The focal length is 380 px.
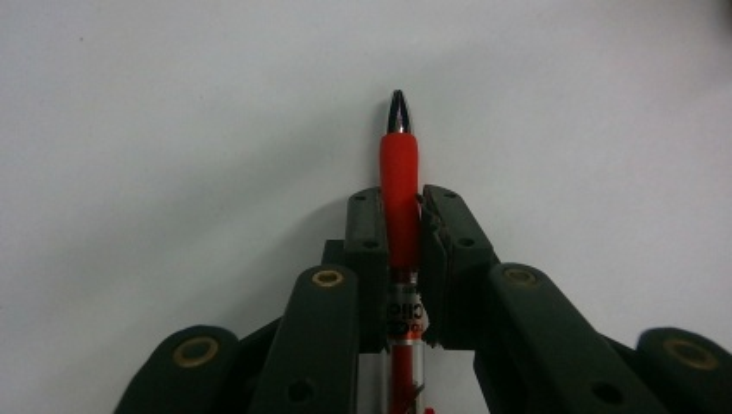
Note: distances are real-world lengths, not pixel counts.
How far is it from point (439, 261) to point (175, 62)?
0.113 meters

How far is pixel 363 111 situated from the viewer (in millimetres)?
124

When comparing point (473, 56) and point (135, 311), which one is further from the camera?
point (473, 56)

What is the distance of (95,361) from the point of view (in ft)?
0.345

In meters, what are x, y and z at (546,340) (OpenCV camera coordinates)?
(0.027, 0.020, 0.056)

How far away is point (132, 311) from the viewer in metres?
0.108

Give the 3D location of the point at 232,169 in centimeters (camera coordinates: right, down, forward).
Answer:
(-4.3, -1.2, 11.9)

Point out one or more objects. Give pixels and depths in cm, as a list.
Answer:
- red pen (399,185): 9.6 cm

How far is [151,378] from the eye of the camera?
0.053 metres

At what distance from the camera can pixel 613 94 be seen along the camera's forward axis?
0.410ft

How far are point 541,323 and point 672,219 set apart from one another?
8.6cm

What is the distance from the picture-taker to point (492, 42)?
13.0 cm

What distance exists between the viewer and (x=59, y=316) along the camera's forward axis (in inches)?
4.26

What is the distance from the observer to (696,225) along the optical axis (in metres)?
0.114

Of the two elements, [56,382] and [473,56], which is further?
[473,56]

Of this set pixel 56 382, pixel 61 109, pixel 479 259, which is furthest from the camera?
pixel 61 109

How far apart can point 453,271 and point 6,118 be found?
152 mm

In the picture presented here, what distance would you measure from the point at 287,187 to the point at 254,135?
0.021 m
